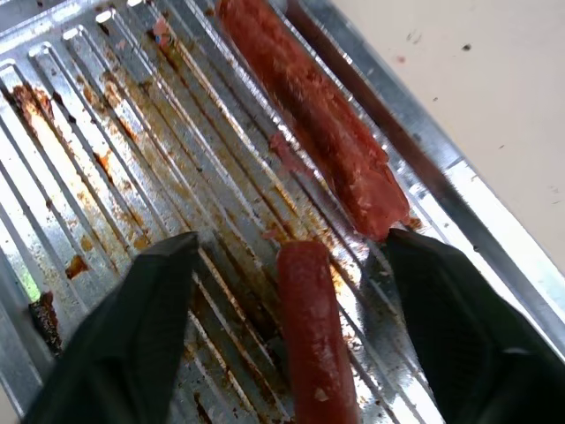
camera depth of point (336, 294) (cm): 10.4
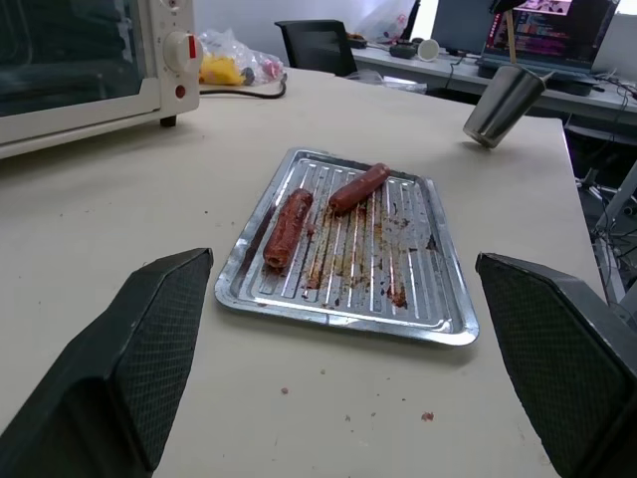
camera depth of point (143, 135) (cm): 40.8
